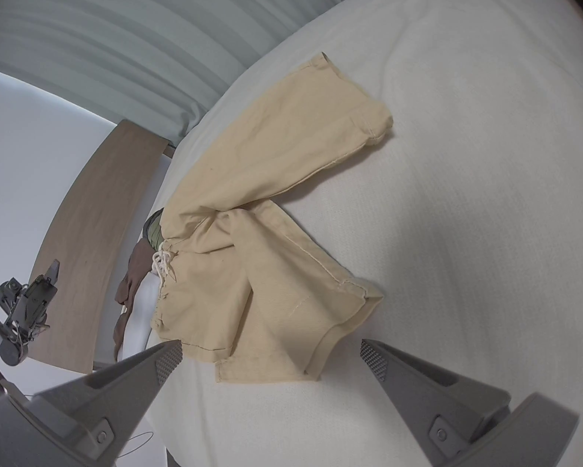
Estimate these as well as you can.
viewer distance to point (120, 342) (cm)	36.6
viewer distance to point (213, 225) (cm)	24.5
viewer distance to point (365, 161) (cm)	15.3
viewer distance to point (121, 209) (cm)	81.8
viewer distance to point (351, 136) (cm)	14.4
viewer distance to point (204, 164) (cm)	29.2
